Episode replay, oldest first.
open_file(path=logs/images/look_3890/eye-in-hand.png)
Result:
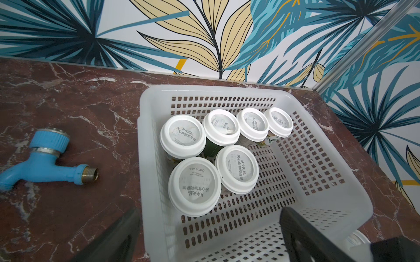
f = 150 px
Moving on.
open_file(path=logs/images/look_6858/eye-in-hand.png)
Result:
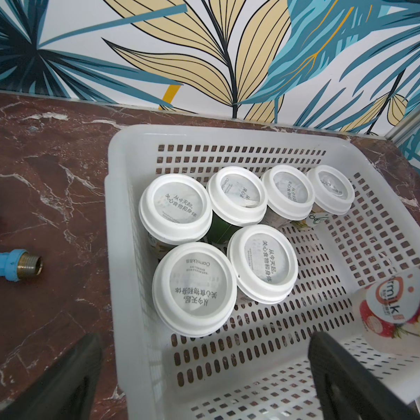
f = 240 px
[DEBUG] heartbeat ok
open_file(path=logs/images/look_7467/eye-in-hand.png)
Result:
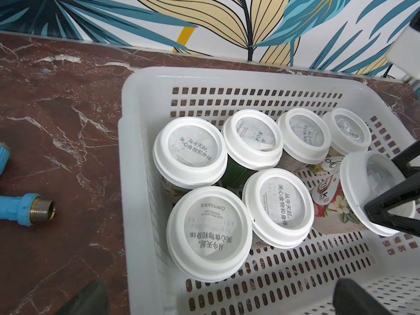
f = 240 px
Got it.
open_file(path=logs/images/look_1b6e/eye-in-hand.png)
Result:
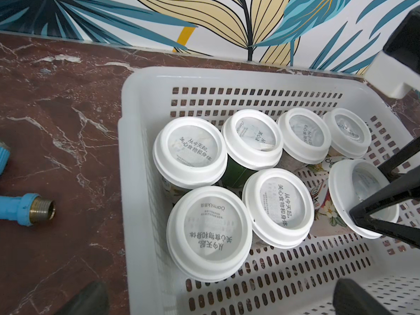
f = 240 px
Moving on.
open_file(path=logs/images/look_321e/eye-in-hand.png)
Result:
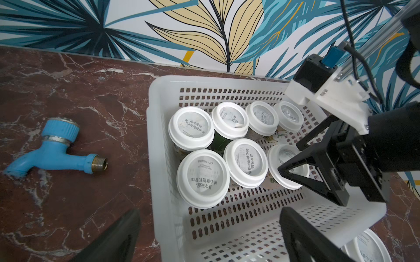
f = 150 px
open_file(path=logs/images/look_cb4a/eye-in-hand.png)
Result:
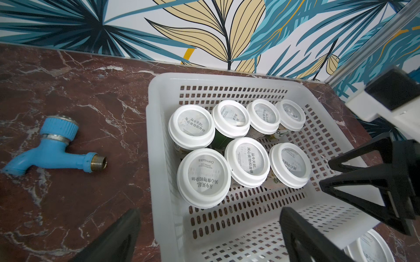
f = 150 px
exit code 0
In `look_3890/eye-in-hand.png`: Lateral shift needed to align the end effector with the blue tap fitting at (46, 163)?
Left 228mm.

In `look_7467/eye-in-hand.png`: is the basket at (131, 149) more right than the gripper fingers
No.

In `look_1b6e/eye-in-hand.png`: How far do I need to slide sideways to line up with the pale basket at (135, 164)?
Left 63mm.

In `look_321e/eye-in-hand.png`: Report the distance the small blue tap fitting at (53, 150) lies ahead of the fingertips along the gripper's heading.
111mm.

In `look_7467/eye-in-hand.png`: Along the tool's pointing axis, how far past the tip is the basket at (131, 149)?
102mm.

